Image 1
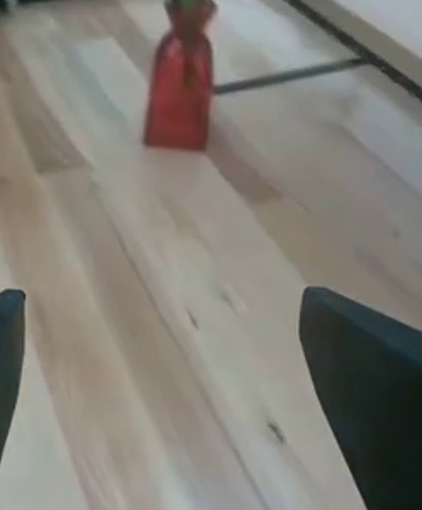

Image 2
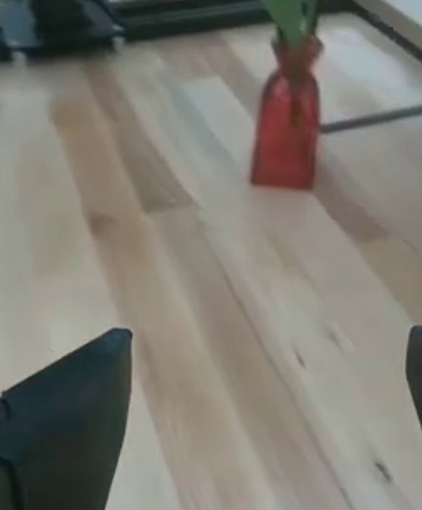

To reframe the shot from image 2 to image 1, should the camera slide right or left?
right
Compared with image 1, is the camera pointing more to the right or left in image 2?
left
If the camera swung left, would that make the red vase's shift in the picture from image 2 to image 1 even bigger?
no
